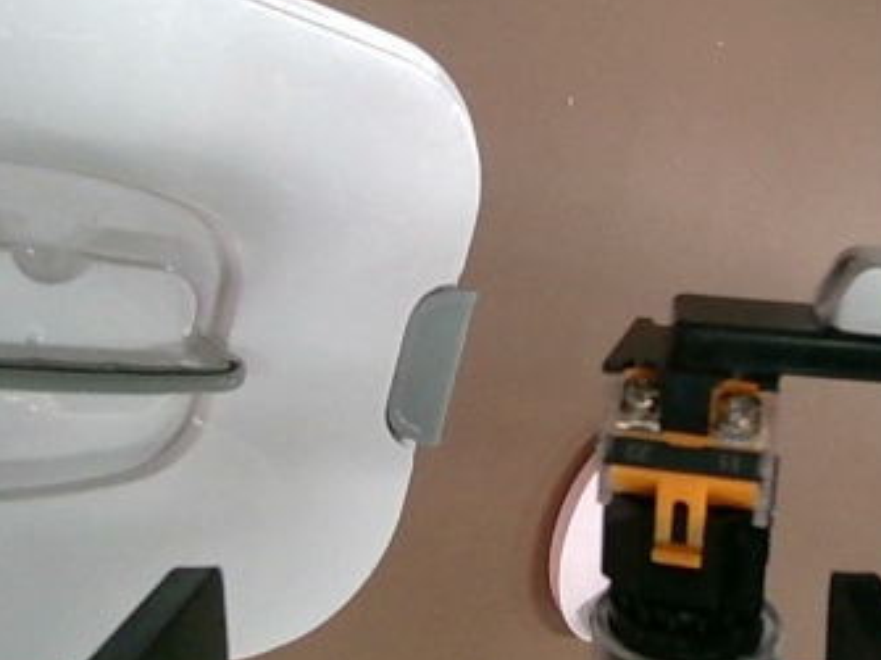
Which side edge of the image is the switch @ (692, 540) close to, right or left?
Right.

If the switch @ (692, 540) must end up exactly halfway across the photo, which way does it travel, left or right?
Left.

